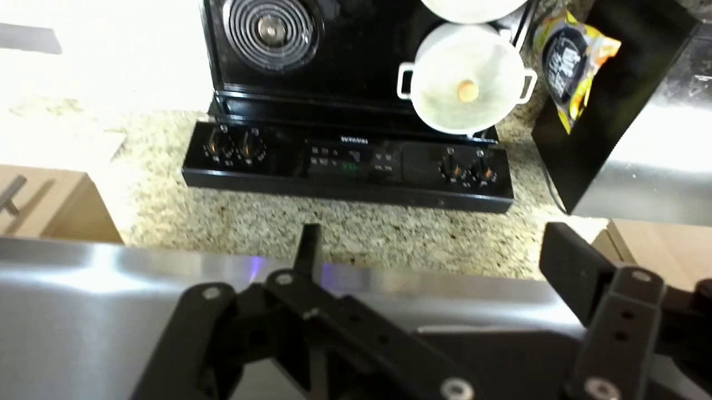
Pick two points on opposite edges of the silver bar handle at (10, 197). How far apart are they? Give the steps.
Physical size ≈ 4.4 cm
Edges: (8, 211), (15, 178)
Size in pixels = √((15 − 8)² + (211 − 178)²) = 34 px
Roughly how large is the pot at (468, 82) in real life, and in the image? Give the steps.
Physical size ≈ 23.9 cm
Edges: (424, 40), (502, 118)
Size in pixels = √((502 − 424)² + (118 − 40)²) = 110 px
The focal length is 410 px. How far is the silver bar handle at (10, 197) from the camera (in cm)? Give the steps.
Depth = focal length × physical size / size in pixels = 410 × 4.4 / 34 = 53.1 cm
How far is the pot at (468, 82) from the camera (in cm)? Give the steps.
Depth = focal length × physical size / size in pixels = 410 × 23.9 / 110 = 89.1 cm
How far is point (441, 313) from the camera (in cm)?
32.0
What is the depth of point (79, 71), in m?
0.980
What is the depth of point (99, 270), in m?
0.312
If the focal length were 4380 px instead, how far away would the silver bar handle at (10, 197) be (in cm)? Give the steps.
Depth = focal length × physical size / size in pixels = 4380 × 4.4 / 34 = 566.8 cm
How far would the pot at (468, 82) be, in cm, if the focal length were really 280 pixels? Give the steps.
Depth = focal length × physical size / size in pixels = 280 × 23.9 / 110 = 60.8 cm
